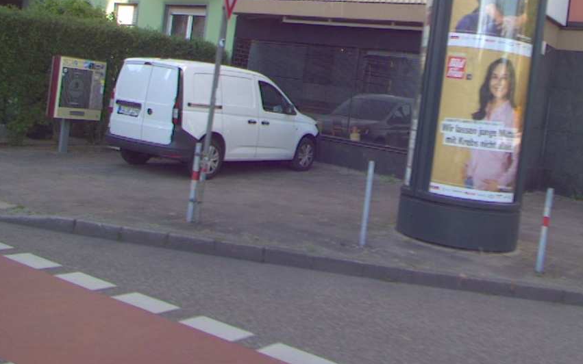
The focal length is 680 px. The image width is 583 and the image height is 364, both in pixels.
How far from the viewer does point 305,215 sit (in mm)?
9130

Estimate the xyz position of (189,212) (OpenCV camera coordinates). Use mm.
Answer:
(-1142, 321, 7820)

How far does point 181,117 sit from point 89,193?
6.30 feet

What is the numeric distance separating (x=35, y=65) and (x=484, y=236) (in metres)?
8.88

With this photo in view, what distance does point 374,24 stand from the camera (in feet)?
45.4

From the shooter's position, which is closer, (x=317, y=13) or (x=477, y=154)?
(x=477, y=154)

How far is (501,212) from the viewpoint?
790 cm

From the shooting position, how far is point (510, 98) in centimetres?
767

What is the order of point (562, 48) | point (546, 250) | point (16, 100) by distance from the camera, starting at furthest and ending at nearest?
1. point (562, 48)
2. point (16, 100)
3. point (546, 250)

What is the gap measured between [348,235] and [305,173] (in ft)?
16.8

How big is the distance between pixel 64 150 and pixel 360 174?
5621 millimetres

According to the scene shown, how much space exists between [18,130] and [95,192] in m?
4.24

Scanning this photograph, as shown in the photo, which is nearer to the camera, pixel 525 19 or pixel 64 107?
pixel 525 19

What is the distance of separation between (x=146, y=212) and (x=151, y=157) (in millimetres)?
3490

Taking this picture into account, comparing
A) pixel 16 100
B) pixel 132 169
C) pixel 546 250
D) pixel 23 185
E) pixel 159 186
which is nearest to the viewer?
pixel 546 250

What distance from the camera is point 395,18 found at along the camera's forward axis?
12.9 metres

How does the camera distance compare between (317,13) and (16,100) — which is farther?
(317,13)

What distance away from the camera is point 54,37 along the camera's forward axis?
1264 cm

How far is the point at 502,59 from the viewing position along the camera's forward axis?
7653 mm

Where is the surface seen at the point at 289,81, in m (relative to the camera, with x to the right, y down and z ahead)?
(-0.04, -2.52, 17.31)

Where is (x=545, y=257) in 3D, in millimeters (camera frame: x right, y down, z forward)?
(2957, 844, 7780)

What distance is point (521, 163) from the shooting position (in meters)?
8.02

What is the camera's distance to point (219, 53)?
1588 cm
